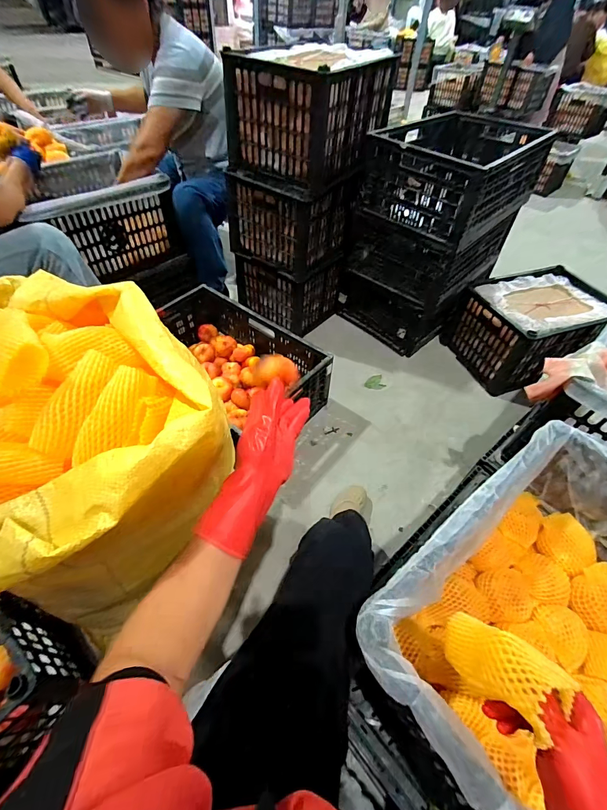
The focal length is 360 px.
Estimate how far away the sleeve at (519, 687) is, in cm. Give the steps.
Endpoints: (448, 621), (568, 718)
True size ≈ 15.8 cm
Size in pixels = √((568 − 448)² + (718 − 621)²) = 154 px
Depth = focal length × true size ÷ size in pixels = 360 × 15.8 ÷ 154 = 36.9 cm
